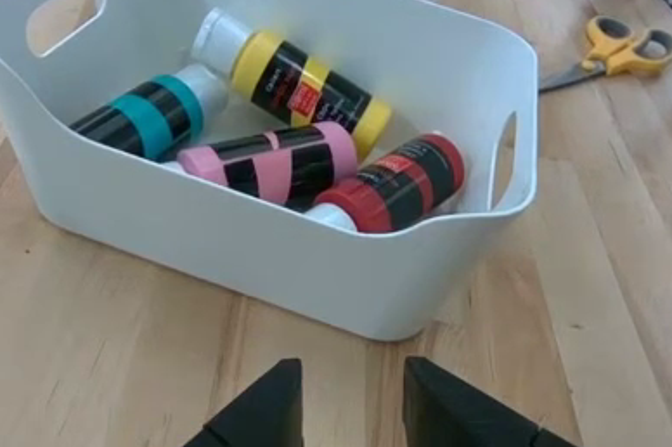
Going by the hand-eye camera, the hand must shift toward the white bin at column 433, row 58 up.
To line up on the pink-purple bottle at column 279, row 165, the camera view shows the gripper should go up.
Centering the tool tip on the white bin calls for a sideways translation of five centimetres right.
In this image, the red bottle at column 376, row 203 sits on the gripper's right.
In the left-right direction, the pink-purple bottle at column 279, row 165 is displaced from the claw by two centimetres left.
